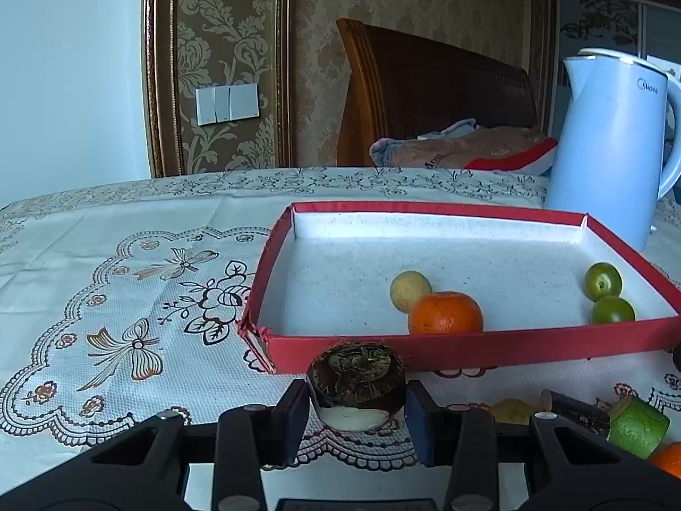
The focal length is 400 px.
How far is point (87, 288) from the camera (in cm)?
28.6
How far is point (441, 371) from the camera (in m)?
0.224
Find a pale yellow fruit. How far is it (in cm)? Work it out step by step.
Location: (408, 286)
Edge pixels: (392, 302), (423, 275)
Span in pixels = sqrt((423 - 392)**2 + (302 - 275)**2) = 41 px
Actual span ~ 2.8 cm
Depth = focal length * actual span / span in pixels = 400 * 2.8 / 41 = 27.3 cm
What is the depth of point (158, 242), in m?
0.370
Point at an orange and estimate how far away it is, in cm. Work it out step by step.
Location: (438, 312)
Edge pixels: (409, 313), (480, 312)
Span in pixels = sqrt((480 - 409)**2 + (313 - 312)**2) = 71 px
Actual span ~ 4.1 cm
Depth = focal length * actual span / span in pixels = 400 * 4.1 / 71 = 23.1 cm
